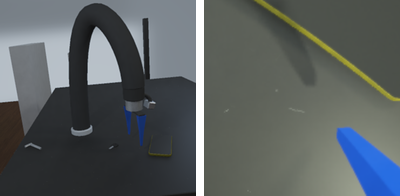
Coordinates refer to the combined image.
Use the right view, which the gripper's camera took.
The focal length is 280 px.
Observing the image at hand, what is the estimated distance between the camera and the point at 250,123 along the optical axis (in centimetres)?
14.3

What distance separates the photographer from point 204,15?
0.12m

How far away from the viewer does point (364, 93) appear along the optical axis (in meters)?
0.15

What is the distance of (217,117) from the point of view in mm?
140
